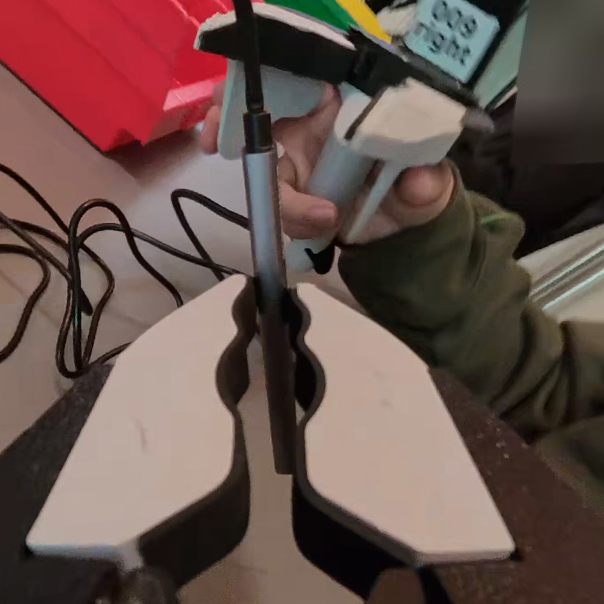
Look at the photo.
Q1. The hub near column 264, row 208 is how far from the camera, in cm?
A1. Roughly 12.0 cm from the viewpoint.

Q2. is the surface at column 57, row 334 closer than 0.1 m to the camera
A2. No.

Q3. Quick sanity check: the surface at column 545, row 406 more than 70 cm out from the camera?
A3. No.

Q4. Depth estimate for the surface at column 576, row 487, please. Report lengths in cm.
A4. The camera is 32.2 cm from the surface at column 576, row 487.

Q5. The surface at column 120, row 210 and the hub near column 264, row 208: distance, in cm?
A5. ~17.7 cm

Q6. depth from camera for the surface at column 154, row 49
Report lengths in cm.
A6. Close to 26.2 cm.

